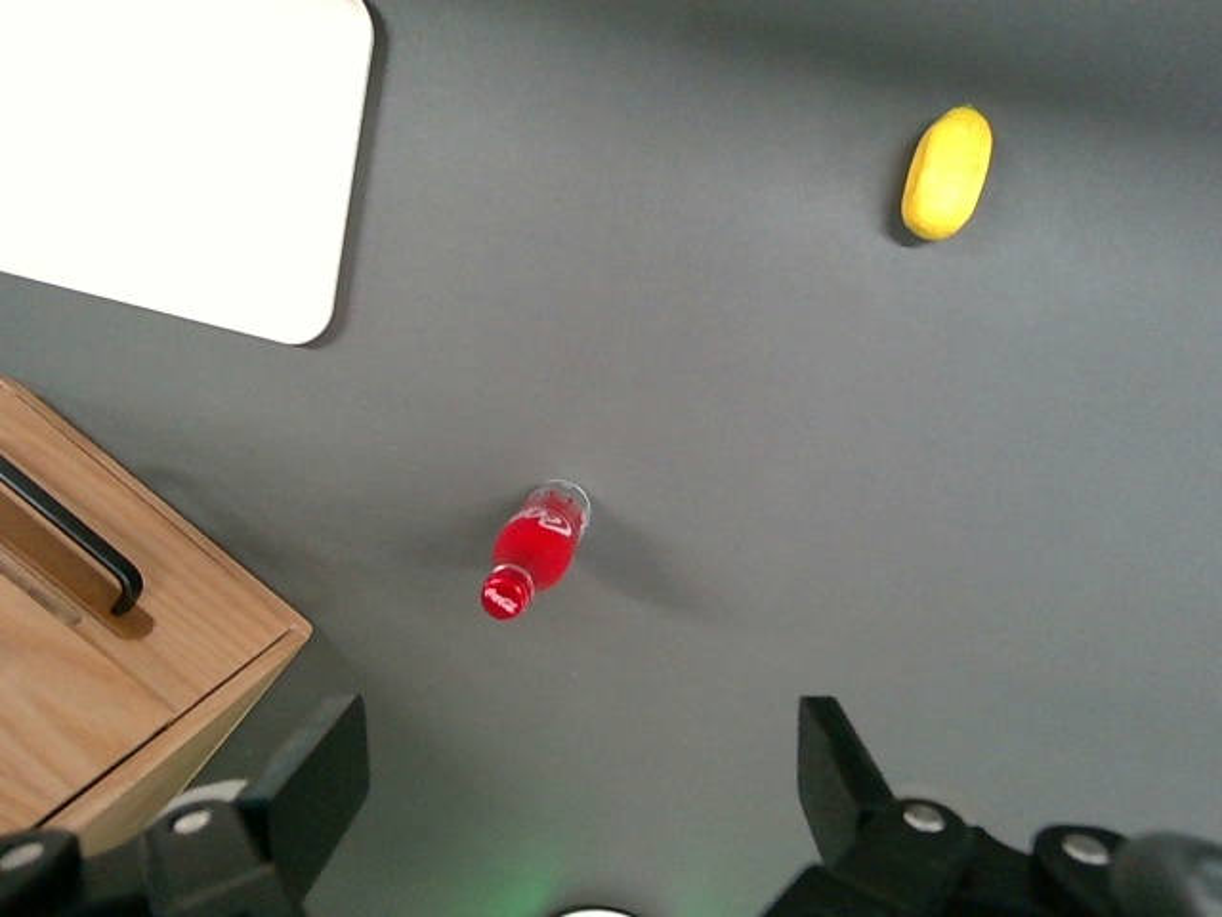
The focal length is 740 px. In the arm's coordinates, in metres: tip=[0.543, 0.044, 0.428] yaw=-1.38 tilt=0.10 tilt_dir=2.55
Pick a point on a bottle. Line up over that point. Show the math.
Bottle: pixel (537, 543)
Where the gripper would land: (648, 416)
Error right in the picture: about -0.070 m
Error up in the picture: about -0.066 m
Picture right, in the arm's axes = (cos(yaw), sin(yaw)) = (cos(-1.38), sin(-1.38)) = (0.190, -0.982)
Picture up, in the arm's axes = (-sin(yaw), cos(yaw)) = (0.982, 0.190)
Move = error right * picture right + error up * picture up = -0.070 * (0.190, -0.982) + (-0.066) * (0.982, 0.190) = (-0.078, 0.056) m
Goal = tip + move = (0.543, 0.044) + (-0.078, 0.056) = (0.465, 0.100) m
Length of the move = sqrt((-0.078)^2 + 0.056^2) = 0.096 m
Lined up to begin with (within 0.02 m)? 0.096 >= 0.02, so no
